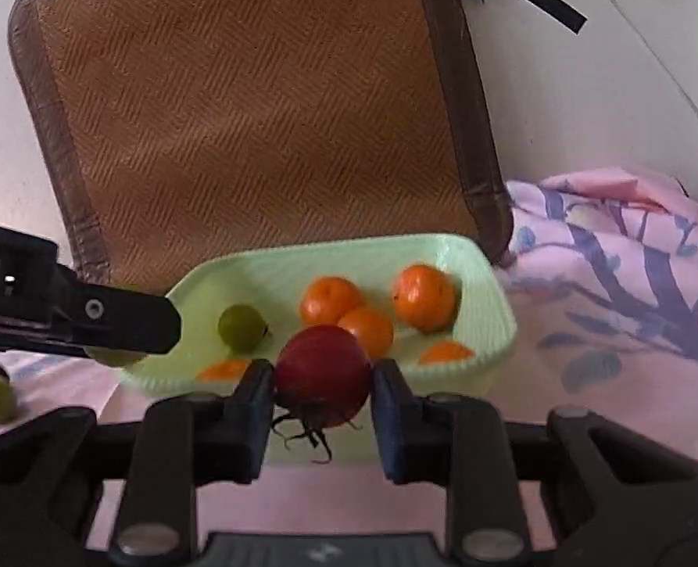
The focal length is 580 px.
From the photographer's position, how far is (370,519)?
0.21 m

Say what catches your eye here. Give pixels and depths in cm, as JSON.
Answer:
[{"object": "red tomato", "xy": [320, 375], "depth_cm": 13.7}]

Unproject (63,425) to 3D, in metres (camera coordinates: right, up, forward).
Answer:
(-0.044, -0.023, 0.082)

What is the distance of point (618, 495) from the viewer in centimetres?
6.5

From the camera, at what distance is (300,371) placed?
5.41 inches

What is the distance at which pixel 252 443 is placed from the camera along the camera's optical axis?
0.10 meters

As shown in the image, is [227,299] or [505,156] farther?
[505,156]

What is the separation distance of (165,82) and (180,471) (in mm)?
444

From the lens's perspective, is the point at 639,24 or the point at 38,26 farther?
the point at 639,24

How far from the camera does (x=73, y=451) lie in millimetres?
75

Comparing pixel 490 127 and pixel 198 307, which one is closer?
pixel 198 307

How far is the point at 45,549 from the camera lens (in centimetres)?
5.2

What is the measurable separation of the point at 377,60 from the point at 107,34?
23.0 centimetres

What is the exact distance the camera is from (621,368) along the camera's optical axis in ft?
0.92

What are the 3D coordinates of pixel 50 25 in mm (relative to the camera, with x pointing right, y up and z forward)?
(-259, 221, 423)

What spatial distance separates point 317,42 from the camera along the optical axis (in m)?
0.44

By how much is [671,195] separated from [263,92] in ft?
1.19

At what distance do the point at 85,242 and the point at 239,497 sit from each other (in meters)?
0.36
